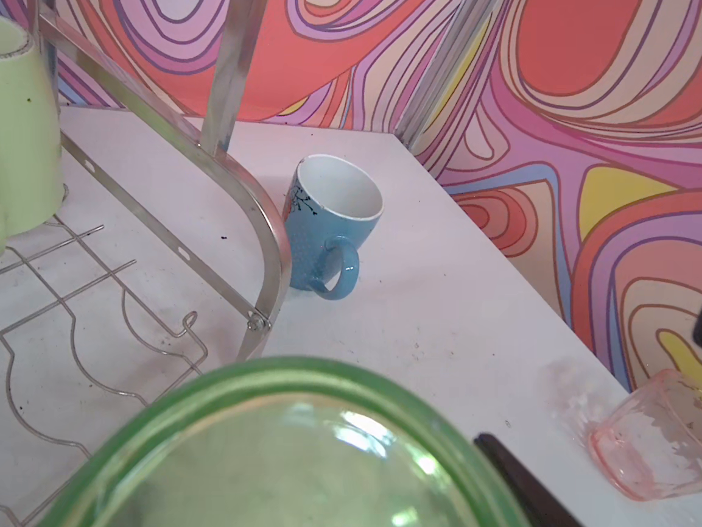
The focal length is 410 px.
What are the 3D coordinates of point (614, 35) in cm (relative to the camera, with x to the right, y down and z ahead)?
(32.9, -27.2, 53.7)

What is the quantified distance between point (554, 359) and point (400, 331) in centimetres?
20.1

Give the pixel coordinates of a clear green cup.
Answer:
[288, 491]

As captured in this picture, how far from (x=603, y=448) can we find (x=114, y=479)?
461 millimetres

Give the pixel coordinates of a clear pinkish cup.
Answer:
[673, 447]

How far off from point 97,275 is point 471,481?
0.322 m

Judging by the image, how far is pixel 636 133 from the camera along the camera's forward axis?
1.751 feet

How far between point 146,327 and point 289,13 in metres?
0.430

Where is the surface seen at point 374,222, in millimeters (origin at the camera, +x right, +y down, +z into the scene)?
(18, -33, 339)

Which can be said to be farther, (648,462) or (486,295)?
(486,295)

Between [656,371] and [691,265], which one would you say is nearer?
[691,265]

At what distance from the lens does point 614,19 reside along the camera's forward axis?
53.5 centimetres

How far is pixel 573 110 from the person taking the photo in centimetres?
58.3

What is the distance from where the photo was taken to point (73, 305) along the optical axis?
0.279m

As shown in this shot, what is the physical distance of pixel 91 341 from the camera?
0.270 metres

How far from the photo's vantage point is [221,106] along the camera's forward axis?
19.7 centimetres

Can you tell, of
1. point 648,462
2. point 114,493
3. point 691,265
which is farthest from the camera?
point 691,265

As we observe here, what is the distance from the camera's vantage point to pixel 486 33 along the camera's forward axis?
0.667 m

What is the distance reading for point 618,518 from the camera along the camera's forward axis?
1.280 feet
